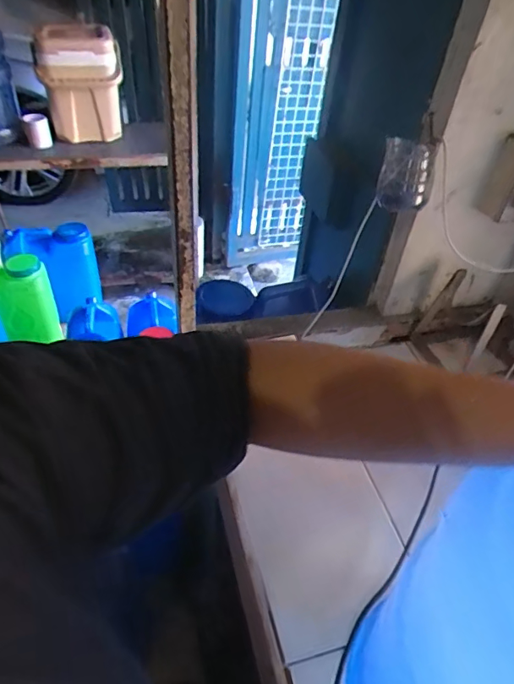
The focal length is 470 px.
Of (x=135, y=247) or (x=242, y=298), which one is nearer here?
(x=242, y=298)

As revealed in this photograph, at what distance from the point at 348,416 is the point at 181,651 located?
1063 millimetres

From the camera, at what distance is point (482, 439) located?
28.4 centimetres

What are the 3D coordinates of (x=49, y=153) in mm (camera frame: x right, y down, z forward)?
(-755, -687, 1722)

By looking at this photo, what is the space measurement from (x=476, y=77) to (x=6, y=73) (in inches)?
61.00

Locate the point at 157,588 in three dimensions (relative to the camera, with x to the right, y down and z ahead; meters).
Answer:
(-0.239, 0.593, 1.140)

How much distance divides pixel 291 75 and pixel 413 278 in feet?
5.095

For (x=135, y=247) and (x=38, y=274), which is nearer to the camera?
(x=38, y=274)

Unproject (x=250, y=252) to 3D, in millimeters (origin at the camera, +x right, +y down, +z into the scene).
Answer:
(-34, -476, 2506)

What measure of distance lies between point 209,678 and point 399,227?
3.449ft

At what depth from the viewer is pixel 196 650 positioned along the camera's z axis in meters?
1.095

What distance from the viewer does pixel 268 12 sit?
2.014 m

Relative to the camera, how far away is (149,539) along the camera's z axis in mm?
1140

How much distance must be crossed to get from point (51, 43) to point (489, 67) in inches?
57.59

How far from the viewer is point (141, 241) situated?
250.3 centimetres

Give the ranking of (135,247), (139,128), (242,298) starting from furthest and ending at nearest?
(135,247) → (139,128) → (242,298)

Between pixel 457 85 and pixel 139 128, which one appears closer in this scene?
pixel 457 85

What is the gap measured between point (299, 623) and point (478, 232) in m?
0.651

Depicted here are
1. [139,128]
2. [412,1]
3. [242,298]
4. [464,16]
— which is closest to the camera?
[464,16]

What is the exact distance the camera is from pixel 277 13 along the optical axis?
203.7cm

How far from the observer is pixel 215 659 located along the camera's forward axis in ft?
3.555

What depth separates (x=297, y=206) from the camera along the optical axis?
2.342m

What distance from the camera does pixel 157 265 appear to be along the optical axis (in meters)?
2.199
